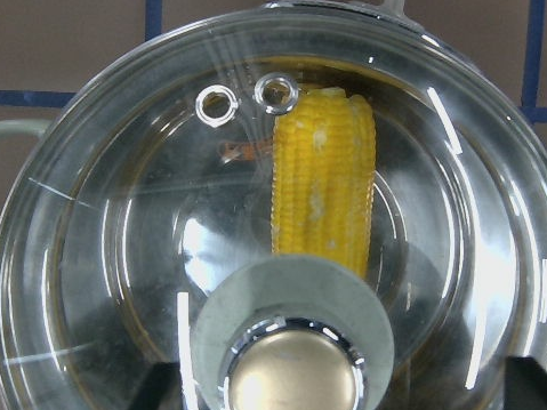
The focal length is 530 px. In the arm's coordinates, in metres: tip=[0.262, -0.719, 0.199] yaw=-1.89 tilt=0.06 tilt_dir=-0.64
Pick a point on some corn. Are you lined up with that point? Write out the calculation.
Corn: pixel (324, 144)
Going straight down, the gripper lands at: (339, 370)
Error right in the image ≈ 0.002 m
Error up in the image ≈ 0.070 m
Image right, in the arm's axes = (cos(yaw), sin(yaw)) = (cos(-1.89), sin(-1.89)) = (-0.314, -0.949)
Image up, in the arm's axes = (-sin(yaw), cos(yaw)) = (0.949, -0.314)
Move = error right × image right + error up × image up = 0.002 × (-0.314, -0.949) + 0.070 × (0.949, -0.314) = (0.066, -0.024) m
New position = tip + move = (0.262, -0.719) + (0.066, -0.024) = (0.328, -0.743) m
Length of the move = √(0.066² + (-0.024)²) = 0.070 m
Lined up (within 0.02 m)? 0.070 ≥ 0.02, so no
